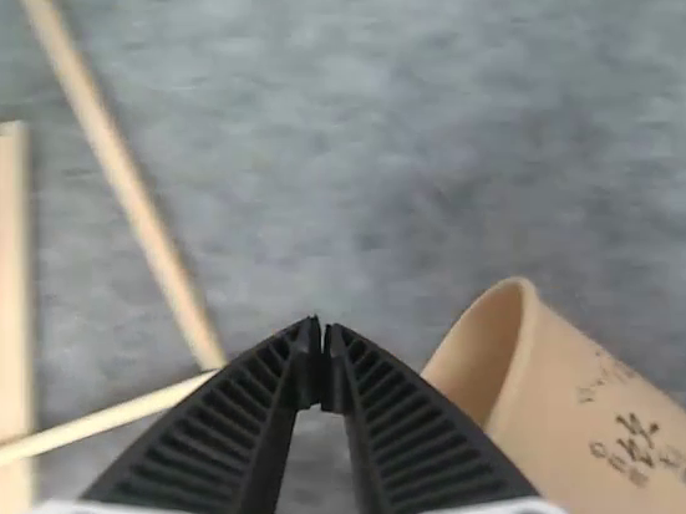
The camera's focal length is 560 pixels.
Estimate how far from the lens point (x=365, y=32) is. (in millimeters) Digits only. 167
From where this photo was taken, how far away is point (x=657, y=340)? (in millimeters) Digits only. 156
Guess how far point (x=174, y=193) is from the lens. (in millimeters) Digits only. 173
